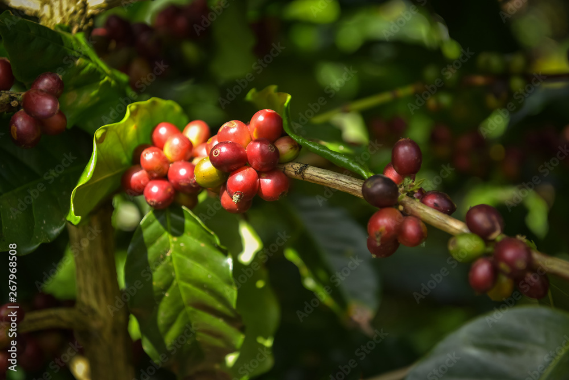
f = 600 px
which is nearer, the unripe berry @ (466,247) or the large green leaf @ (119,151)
the unripe berry

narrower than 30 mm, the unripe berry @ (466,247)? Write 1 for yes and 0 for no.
1

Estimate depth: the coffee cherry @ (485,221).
220 mm

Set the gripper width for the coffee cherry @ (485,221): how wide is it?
15 mm

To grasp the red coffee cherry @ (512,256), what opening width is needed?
15 mm

